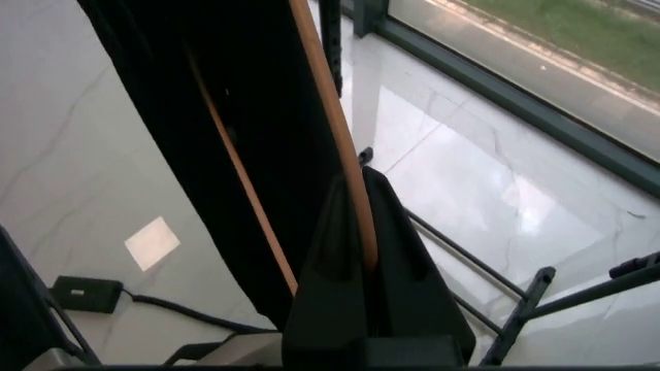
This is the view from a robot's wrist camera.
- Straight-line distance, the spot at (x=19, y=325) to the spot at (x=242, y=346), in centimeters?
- 43.7 cm
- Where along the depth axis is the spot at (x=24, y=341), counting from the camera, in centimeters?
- 30.9 cm
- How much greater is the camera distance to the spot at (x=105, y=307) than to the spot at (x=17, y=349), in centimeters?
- 58.7 cm
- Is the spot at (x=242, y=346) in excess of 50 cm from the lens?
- yes
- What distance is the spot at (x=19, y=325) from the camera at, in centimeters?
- 31.4 cm
